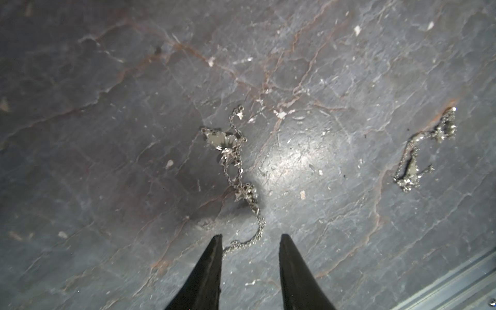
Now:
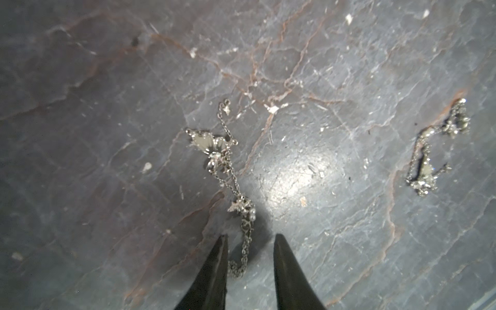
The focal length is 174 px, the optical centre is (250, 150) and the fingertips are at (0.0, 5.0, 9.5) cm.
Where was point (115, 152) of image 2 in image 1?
[142, 151]
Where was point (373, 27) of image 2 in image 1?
[379, 38]
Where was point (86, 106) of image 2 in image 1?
[115, 109]
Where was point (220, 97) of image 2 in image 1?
[234, 103]
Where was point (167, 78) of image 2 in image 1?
[187, 85]
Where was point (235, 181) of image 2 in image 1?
[245, 177]
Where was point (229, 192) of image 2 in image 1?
[239, 186]
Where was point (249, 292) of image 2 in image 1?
[253, 266]
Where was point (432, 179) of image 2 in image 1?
[416, 178]
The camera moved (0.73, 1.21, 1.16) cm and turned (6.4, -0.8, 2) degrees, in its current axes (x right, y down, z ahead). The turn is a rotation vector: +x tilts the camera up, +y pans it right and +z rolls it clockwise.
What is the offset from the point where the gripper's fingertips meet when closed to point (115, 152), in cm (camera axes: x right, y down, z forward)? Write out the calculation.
Match in image 1: (142, 151)
Lens distortion: small
With the camera's turn undone = (142, 151) rotated by (-6.4, 0.8, -2) degrees = (145, 174)
Disparity in x = 145 − 115 = 30 px
Pixels from centre = 145 − 250 = -105 px
Depth = (focal length × move right − pixels from centre × move ahead) / disparity = (174 × 0.73 − (-105) × 1.16) / 30 = (127.02 − (-121.8)) / 30 = 248.82 / 30 = 8.3 cm
Right of the camera = (x − centre x) × depth / focal length = (115 − 250) × 8.3 / 174 = -6.4 cm
Down from the camera = (y − centre y) × depth / focal length = (152 − 150) × 8.3 / 174 = 0.1 cm
Offset = (right, down, depth) − fingertips = (-6.4, 0.1, 8.3) − (0.0, 5.0, 9.5) = (-6.4, -4.9, -1.2) cm
Would the fingertips close on that exact spot? no
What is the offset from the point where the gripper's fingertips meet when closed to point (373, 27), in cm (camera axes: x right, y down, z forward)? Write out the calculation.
Match in image 1: (379, 38)
Lens distortion: small
With the camera's turn undone = (379, 38) rotated by (-6.4, 0.8, -2) degrees = (371, 59)
Disparity in y = 59 − 27 = 32 px
Pixels from centre = 59 − 150 = -91 px
Depth = (focal length × move down − pixels from centre × move ahead) / disparity = (174 × 1.21 − (-91) × 1.16) / 32 = (210.54 − (-105.56)) / 32 = 316.1 / 32 = 9.9 cm
Right of the camera ≈ 7.1 cm
Down from the camera ≈ -6.6 cm
Offset = (right, down, depth) − fingertips = (7.1, -6.6, 9.9) − (0.0, 5.0, 9.5) = (7.1, -11.6, 0.4) cm
Would the fingertips close on that exact spot? no
